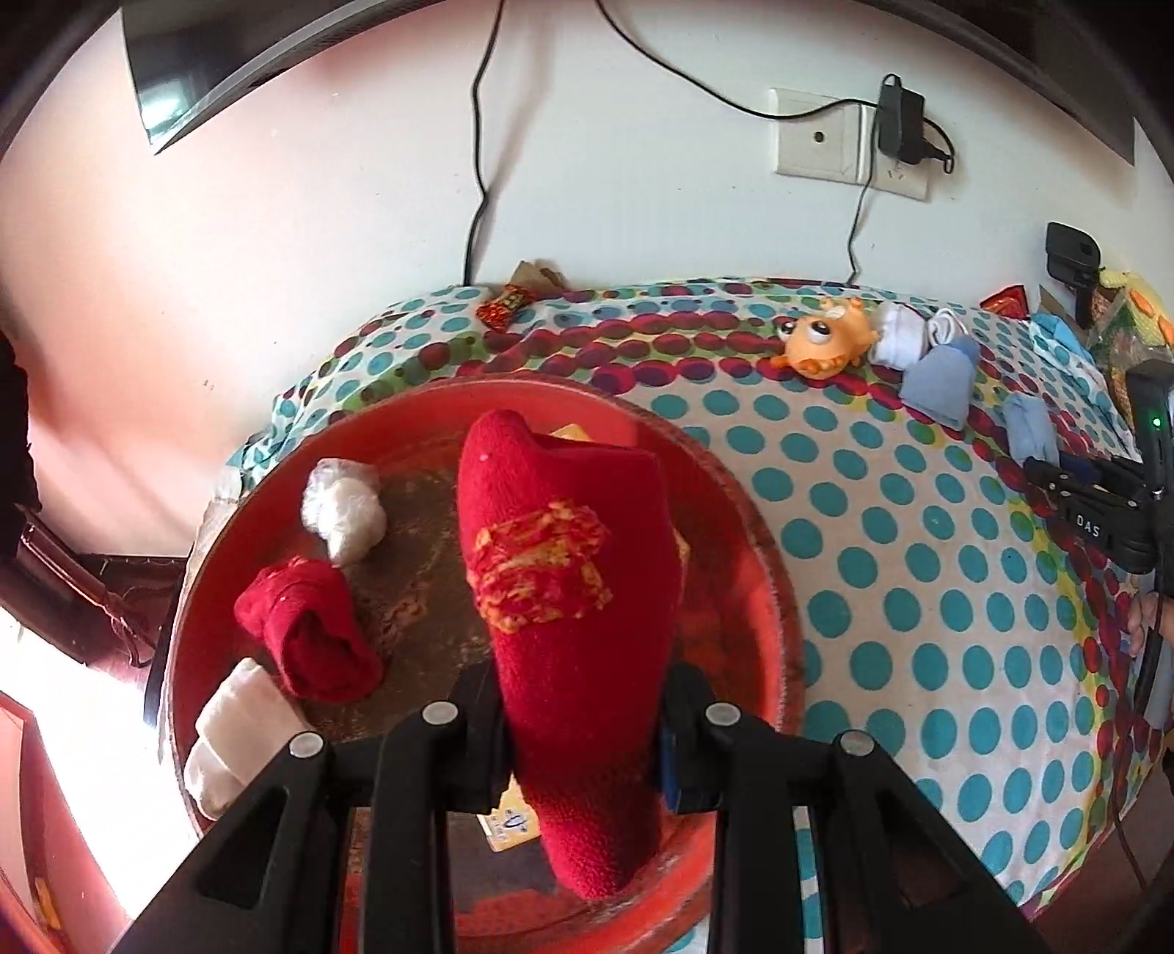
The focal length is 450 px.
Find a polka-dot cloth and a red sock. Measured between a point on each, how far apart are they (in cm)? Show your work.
Polka-dot cloth: at (927, 568), depth ≈ 18.7 cm
Red sock: at (569, 548), depth ≈ 8.2 cm
Gap in the image plane ≈ 19.0 cm
Depth gap = 18.7 - 8.2 = 10.5 cm
Distance = √(gap in the image plane² + depth gap²) = √(19.0² + 10.5²) = 21.7 cm
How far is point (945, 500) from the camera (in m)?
0.208
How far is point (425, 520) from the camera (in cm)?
25.0
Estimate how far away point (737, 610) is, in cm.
18.6
